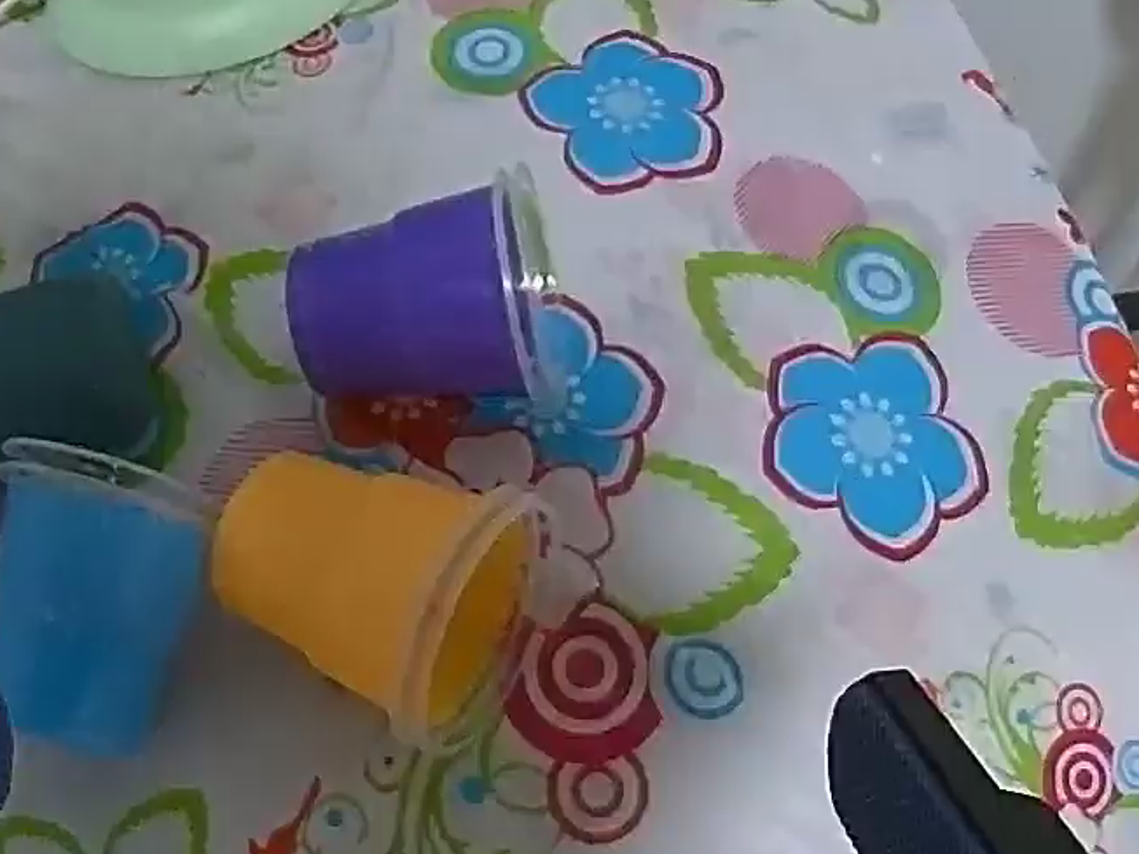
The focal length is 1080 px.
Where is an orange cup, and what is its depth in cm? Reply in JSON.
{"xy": [392, 580], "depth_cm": 27.7}
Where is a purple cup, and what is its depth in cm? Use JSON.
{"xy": [411, 304], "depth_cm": 33.1}
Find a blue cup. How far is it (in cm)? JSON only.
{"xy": [100, 549], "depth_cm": 29.0}
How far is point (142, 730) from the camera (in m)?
0.30
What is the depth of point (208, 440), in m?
0.38
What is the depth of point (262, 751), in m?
0.32
